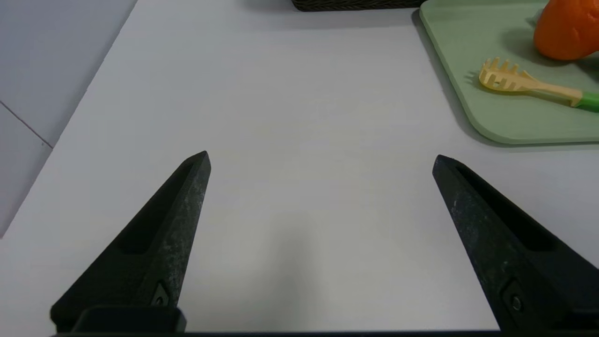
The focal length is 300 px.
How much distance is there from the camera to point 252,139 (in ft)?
0.995

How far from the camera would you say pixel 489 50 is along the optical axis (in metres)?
0.370

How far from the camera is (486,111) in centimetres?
31.0

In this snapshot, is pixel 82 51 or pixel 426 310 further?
pixel 82 51

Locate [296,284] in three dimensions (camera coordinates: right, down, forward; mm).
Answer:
(-2, 84, 221)

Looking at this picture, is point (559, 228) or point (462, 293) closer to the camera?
point (462, 293)

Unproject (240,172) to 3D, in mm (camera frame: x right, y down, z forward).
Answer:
(-54, 1, 281)

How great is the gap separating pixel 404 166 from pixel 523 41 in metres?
0.265

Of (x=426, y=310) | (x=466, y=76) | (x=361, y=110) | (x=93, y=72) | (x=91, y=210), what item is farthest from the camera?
(x=93, y=72)

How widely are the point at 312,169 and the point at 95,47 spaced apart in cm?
33.6

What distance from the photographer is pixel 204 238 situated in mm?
245

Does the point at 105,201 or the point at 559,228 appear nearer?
the point at 559,228

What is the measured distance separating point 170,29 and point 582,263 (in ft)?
1.612

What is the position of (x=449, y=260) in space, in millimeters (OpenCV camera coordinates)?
(113, 68, 227)

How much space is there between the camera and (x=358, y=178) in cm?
27.2

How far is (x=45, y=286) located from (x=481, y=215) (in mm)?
292

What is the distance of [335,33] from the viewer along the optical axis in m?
0.407

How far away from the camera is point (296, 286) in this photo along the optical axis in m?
0.220

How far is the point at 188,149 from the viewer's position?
0.299 metres

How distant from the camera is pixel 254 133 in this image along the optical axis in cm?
30.8

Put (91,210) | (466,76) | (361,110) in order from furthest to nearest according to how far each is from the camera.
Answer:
(466,76), (361,110), (91,210)

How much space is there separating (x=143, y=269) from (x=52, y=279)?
229mm

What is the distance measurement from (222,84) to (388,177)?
0.218 metres
